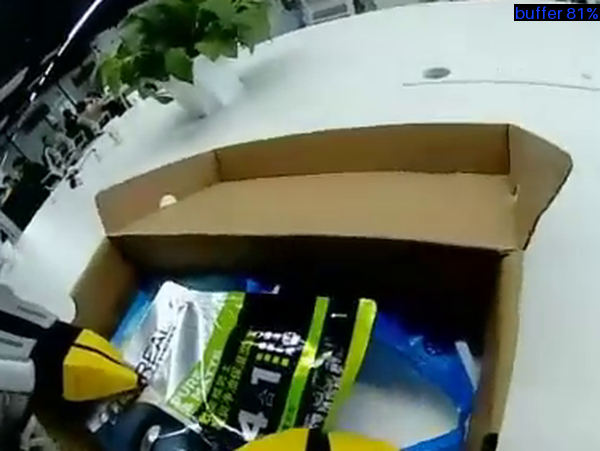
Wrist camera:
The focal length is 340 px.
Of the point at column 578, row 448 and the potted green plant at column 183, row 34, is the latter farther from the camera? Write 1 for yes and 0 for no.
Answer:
1
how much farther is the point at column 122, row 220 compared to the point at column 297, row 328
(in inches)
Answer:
5.3 inches
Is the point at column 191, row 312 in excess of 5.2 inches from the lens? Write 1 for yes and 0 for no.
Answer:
1
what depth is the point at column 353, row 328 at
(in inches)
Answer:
5.1 inches
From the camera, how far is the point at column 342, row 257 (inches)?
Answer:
5.8 inches
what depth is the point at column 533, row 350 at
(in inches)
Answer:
5.6 inches
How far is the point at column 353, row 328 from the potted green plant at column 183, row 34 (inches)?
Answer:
24.0 inches
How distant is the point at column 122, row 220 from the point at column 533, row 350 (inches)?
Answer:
12.8 inches
